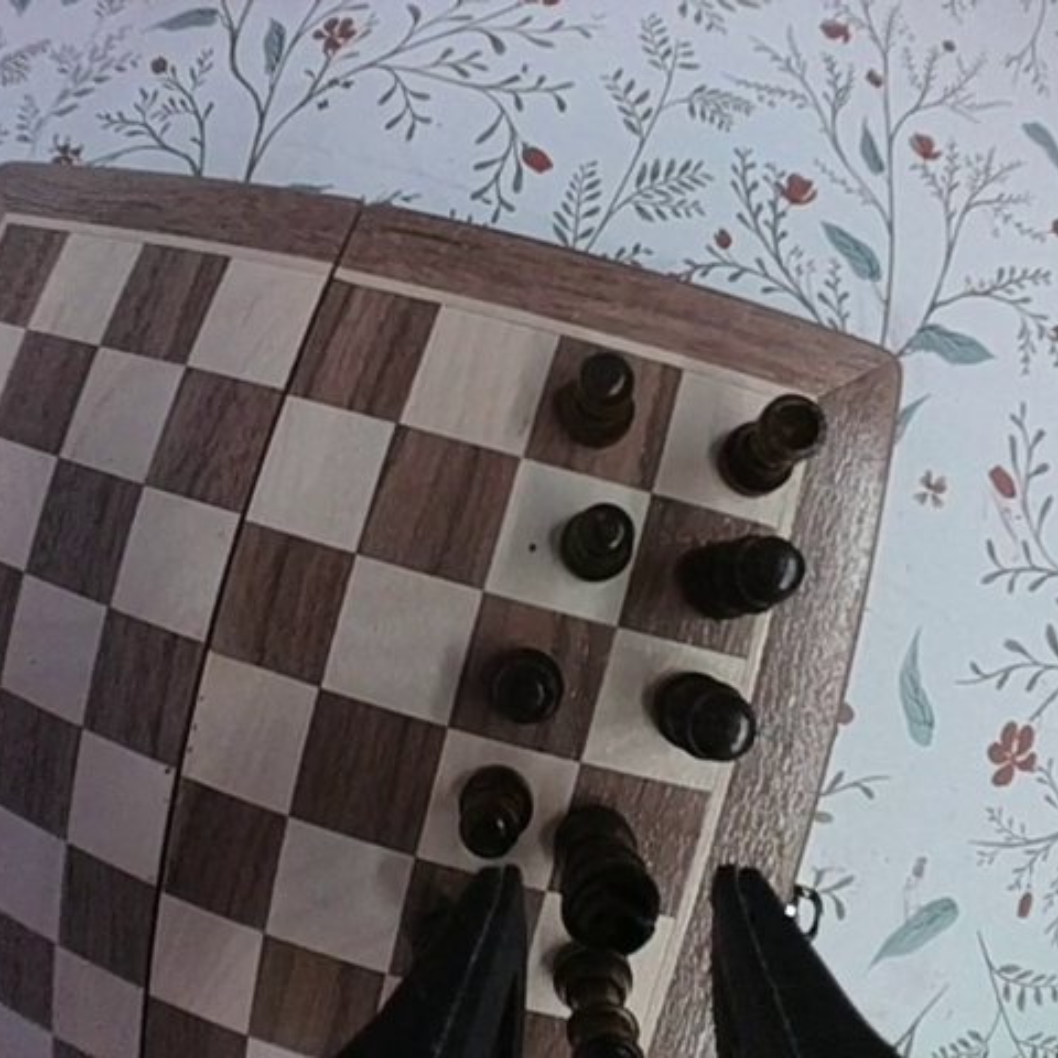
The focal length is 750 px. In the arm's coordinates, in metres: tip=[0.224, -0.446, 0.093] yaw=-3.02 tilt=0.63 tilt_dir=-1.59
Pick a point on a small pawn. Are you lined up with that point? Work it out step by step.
Small pawn: pixel (763, 450)
Spot straight below the gripper: (602, 845)
Error right in the picture ≈ 0.032 m
Error up in the picture ≈ 0.073 m
Picture right, in the arm's axes = (cos(yaw), sin(yaw)) = (cos(-3.02), sin(-3.02)) = (-0.993, -0.121)
Picture up, in the arm's axes = (-sin(yaw), cos(yaw)) = (0.121, -0.993)
Move = error right × picture right + error up × picture up = 0.032 × (-0.993, -0.121) + 0.073 × (0.121, -0.993) = (-0.023, -0.076) m
Goal = tip + move = (0.224, -0.446) + (-0.023, -0.076) = (0.201, -0.522) m
Length of the move = √((-0.023)² + (-0.076)²) = 0.079 m
Lined up (within 0.02 m)? 0.079 ≥ 0.02, so no
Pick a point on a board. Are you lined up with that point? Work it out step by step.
Board: pixel (254, 474)
Spot straight below the gripper: (602, 845)
Error right in the picture ≈ -0.078 m
Error up in the picture ≈ 0.072 m
Picture right, in the arm's axes = (cos(yaw), sin(yaw)) = (cos(-3.02), sin(-3.02)) = (-0.993, -0.121)
Picture up, in the arm's axes = (-sin(yaw), cos(yaw)) = (0.121, -0.993)
Move = error right × picture right + error up × picture up = -0.078 × (-0.993, -0.121) + 0.072 × (0.121, -0.993) = (0.086, -0.062) m
Goal = tip + move = (0.224, -0.446) + (0.086, -0.062) = (0.310, -0.508) m
Length of the move = √(0.086² + (-0.062)²) = 0.106 m
Lined up (within 0.02 m)? 0.106 ≥ 0.02, so no
